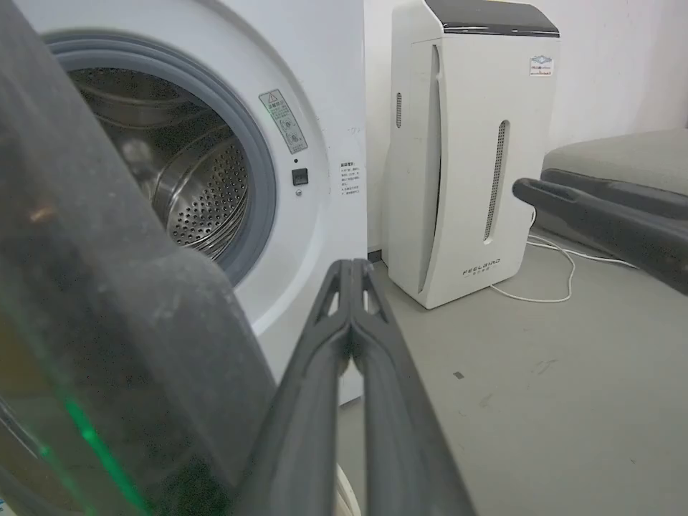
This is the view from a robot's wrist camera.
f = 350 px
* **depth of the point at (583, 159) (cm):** 112
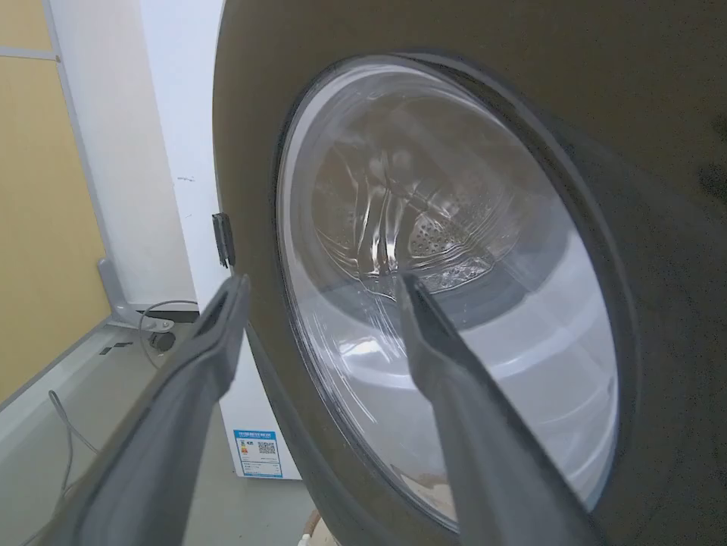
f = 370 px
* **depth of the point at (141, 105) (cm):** 84
